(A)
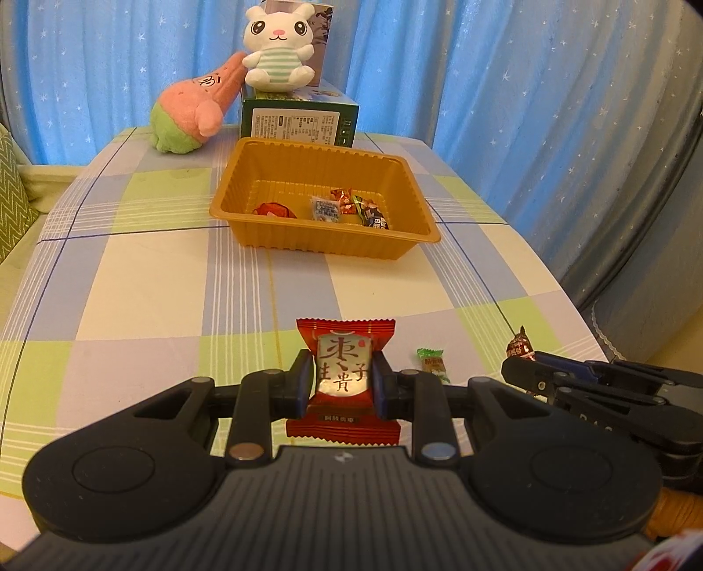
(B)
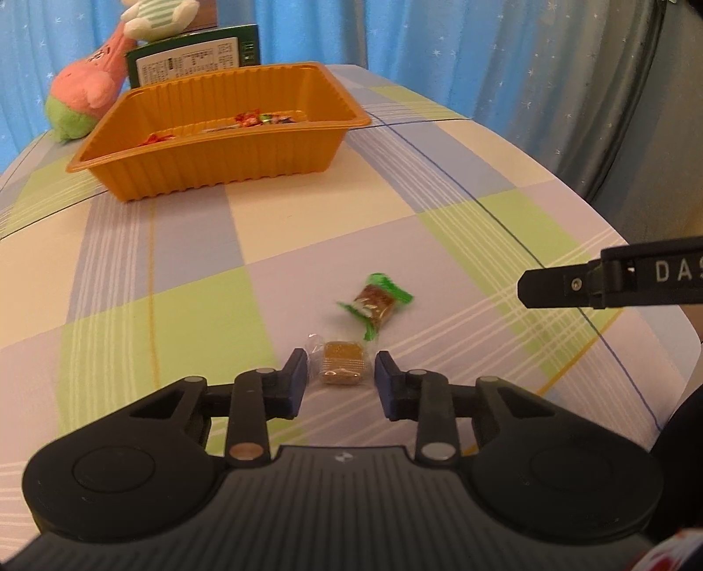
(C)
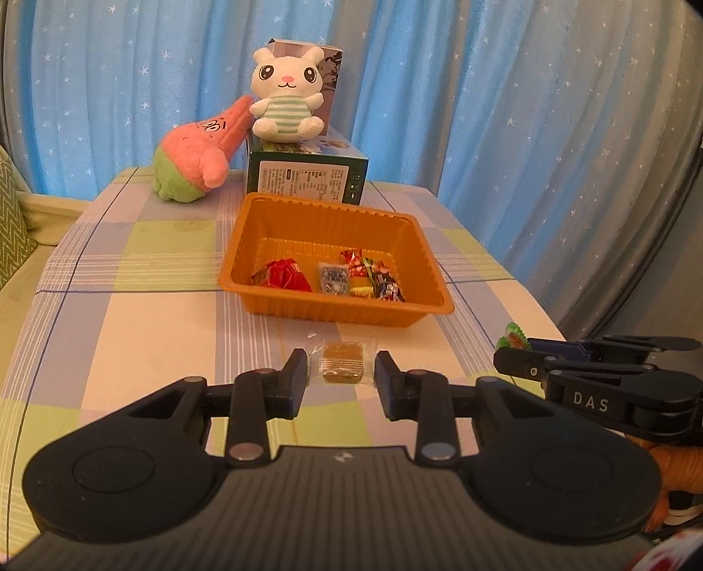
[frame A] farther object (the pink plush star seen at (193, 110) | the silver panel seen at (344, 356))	the pink plush star
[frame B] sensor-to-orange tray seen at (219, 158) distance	25.4 centimeters
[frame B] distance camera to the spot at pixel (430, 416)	7.4 centimeters
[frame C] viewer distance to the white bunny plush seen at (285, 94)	47.0 centimeters
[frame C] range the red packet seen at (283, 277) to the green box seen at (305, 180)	20.2 centimeters
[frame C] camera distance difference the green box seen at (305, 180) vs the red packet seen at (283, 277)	11.9 centimeters
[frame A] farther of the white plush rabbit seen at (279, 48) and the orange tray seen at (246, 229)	the white plush rabbit
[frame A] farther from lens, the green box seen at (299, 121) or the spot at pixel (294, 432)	the green box seen at (299, 121)
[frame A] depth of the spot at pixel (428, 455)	5.8 centimeters
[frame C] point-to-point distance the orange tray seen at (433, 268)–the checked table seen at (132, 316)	39.3 centimeters
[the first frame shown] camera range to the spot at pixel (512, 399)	8.1 centimeters
